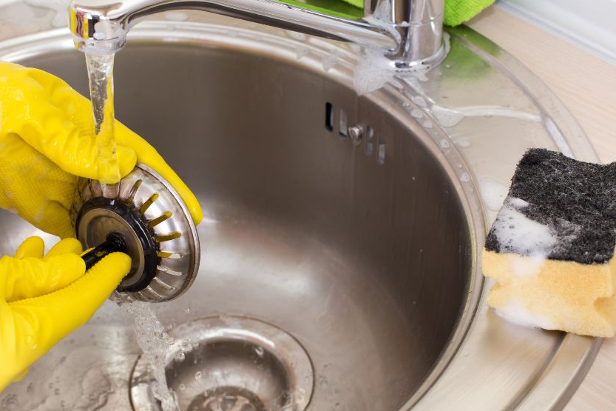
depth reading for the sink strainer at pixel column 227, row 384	68.8 cm
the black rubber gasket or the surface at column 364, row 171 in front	the black rubber gasket
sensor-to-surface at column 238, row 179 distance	72.8 cm
